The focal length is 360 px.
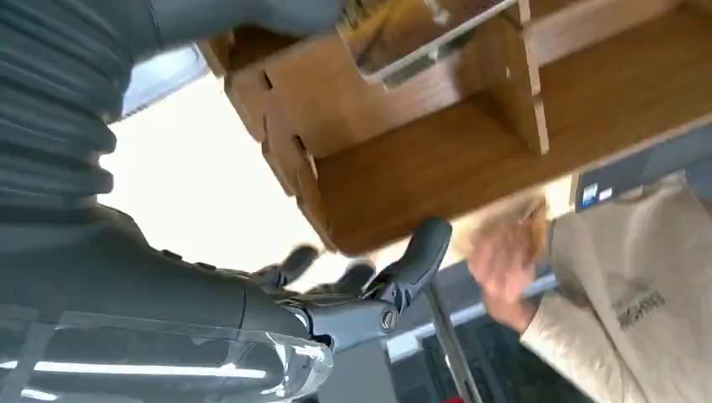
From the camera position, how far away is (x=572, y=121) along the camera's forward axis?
0.161 metres

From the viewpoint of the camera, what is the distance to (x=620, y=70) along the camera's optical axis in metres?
0.167

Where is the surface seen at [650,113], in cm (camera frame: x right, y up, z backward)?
(12.2, 3.8, -14.9)

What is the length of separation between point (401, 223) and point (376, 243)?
1.4 cm

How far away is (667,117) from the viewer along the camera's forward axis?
0.478 ft

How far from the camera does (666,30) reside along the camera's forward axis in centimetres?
17.1

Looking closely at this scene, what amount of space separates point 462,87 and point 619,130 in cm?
7.3

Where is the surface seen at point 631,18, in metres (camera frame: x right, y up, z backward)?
(0.135, 0.092, -0.177)

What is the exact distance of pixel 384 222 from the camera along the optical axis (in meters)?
0.166

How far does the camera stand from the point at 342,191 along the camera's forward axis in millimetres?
185

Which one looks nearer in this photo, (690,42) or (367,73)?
(367,73)

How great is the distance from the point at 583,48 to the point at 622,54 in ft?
0.059

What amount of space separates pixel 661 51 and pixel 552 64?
0.145ft

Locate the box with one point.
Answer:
[437,160]

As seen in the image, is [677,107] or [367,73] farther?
[677,107]

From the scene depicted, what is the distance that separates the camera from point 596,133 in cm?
15.3

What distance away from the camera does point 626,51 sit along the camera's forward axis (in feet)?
0.564
